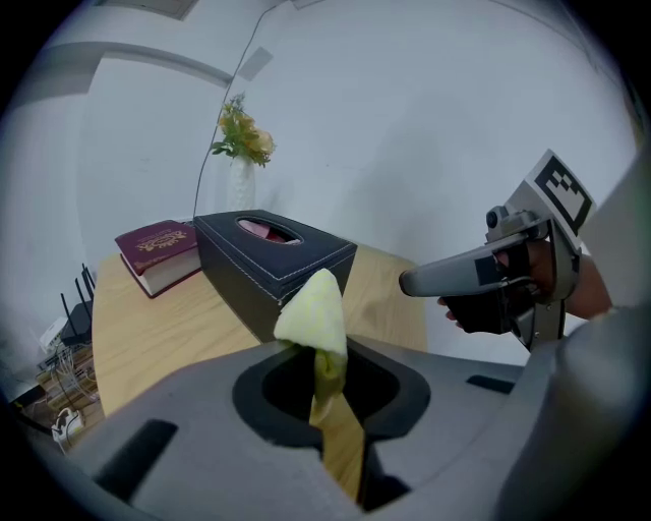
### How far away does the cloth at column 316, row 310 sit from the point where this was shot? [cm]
Approximately 8.7 centimetres

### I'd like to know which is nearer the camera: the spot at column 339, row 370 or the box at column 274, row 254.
The spot at column 339, row 370

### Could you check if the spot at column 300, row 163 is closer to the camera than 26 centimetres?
Nope

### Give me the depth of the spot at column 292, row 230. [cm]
Approximately 18.8 centimetres

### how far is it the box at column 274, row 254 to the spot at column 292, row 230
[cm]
Approximately 7.3 centimetres

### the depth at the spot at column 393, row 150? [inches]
Approximately 15.2 inches

